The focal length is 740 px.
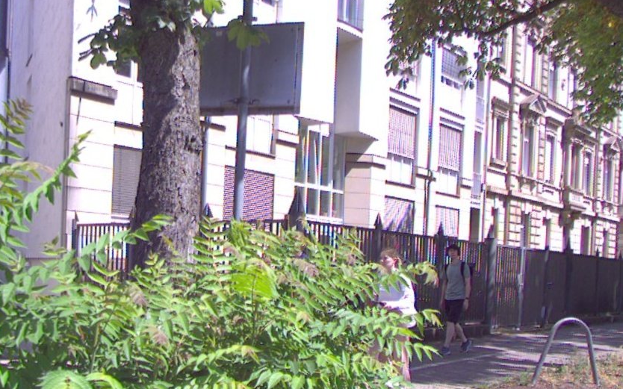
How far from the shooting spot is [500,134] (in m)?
34.4

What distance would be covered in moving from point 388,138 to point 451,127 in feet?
16.5

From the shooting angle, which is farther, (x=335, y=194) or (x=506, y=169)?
(x=506, y=169)

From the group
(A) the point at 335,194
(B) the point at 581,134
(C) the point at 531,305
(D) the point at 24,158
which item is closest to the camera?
(D) the point at 24,158

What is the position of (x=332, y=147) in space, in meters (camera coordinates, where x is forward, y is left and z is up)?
(24.33, -0.55, 1.40)

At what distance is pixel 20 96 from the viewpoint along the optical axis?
9.28 ft

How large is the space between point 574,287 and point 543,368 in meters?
11.4

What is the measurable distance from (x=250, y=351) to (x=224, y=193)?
59.9 feet

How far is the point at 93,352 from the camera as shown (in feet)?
9.92

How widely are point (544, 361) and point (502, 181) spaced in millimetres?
22051

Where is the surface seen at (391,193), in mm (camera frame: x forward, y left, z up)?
(26341, -2576, -26)

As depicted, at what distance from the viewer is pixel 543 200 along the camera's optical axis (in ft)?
123

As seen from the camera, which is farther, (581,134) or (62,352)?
(581,134)

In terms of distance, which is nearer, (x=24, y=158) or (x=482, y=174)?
(x=24, y=158)

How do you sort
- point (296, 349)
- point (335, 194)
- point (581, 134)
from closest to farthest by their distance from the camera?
point (296, 349) → point (335, 194) → point (581, 134)

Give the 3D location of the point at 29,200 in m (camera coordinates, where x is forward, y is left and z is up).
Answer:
(2.73, 1.08, -0.01)

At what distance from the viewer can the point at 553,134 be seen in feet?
130

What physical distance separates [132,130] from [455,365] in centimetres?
883

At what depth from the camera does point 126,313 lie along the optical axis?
11.3 ft

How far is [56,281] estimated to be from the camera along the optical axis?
2.82m

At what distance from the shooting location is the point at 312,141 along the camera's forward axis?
26.6 metres

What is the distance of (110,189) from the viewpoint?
15.8 m

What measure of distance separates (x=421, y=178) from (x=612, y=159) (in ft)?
76.6
